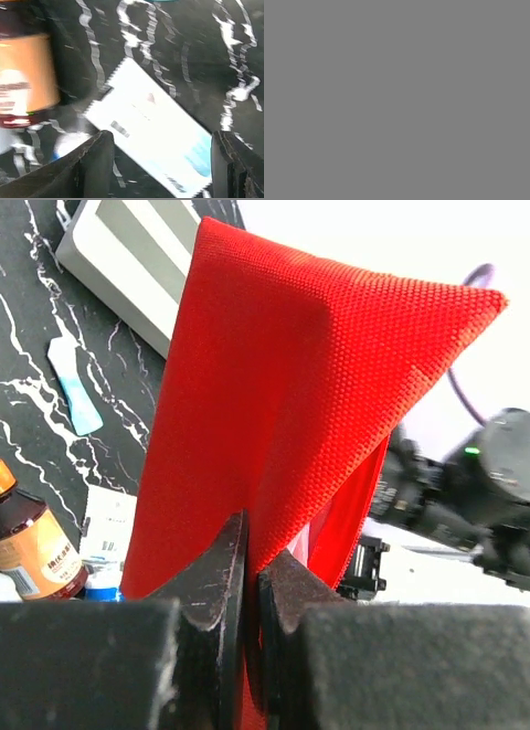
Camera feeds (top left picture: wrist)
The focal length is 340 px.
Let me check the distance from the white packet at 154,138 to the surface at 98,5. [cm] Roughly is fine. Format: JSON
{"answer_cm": 10}
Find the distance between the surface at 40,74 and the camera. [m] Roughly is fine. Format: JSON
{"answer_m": 0.23}
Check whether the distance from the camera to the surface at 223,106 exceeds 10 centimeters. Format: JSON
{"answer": true}
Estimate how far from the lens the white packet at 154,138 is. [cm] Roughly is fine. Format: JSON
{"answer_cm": 24}
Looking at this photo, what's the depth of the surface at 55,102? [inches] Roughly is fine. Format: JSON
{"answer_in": 10}
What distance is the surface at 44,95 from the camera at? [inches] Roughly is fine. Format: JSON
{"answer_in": 9}
